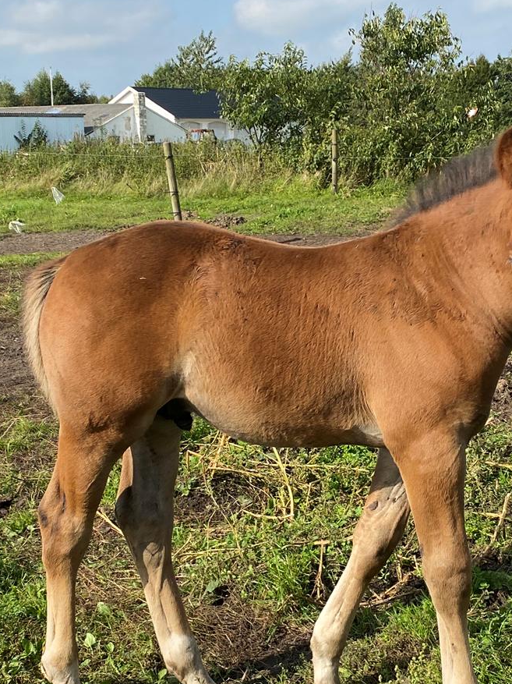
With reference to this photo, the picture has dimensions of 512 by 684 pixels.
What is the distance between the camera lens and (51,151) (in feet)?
84.3

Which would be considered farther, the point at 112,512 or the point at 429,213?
the point at 112,512

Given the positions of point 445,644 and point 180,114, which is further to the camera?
point 180,114

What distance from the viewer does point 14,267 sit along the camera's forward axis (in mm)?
11929

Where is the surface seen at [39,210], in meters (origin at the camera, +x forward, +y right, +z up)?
(19.58, -5.09, 3.07)

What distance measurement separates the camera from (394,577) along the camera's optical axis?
402cm

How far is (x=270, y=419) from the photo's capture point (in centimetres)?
298

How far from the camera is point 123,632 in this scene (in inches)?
145

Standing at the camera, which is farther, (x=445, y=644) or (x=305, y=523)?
(x=305, y=523)

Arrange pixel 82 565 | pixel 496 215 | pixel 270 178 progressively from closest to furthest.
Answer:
pixel 496 215 → pixel 82 565 → pixel 270 178

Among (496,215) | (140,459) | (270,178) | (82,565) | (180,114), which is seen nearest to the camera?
(496,215)

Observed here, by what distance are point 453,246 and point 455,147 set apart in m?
19.9

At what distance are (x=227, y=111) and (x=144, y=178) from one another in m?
5.14

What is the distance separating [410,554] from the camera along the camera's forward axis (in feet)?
13.4

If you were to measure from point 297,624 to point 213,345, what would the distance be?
157 cm

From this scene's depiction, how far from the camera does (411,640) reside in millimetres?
3461

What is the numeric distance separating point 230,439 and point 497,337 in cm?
282

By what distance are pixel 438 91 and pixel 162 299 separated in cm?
2092

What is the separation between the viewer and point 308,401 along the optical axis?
2937 millimetres

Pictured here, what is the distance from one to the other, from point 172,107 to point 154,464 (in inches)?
2522

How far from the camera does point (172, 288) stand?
3.02m

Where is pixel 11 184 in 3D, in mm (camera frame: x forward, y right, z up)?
(23607, -6902, 4405)

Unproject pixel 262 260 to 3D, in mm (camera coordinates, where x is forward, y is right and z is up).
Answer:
(3093, 26, 304)
